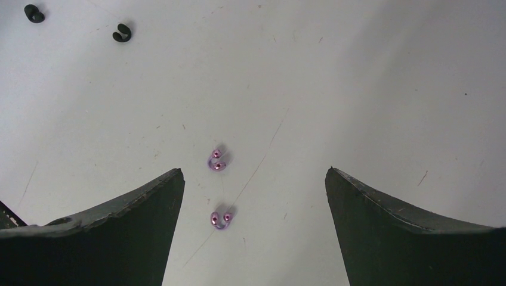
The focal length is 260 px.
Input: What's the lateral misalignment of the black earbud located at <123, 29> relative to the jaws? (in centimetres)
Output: 19.4 centimetres left.
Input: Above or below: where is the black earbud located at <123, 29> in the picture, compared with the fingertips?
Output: Above.
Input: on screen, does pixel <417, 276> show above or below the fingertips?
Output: Below.
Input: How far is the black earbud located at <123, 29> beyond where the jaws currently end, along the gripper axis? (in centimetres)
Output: 28.7 centimetres.
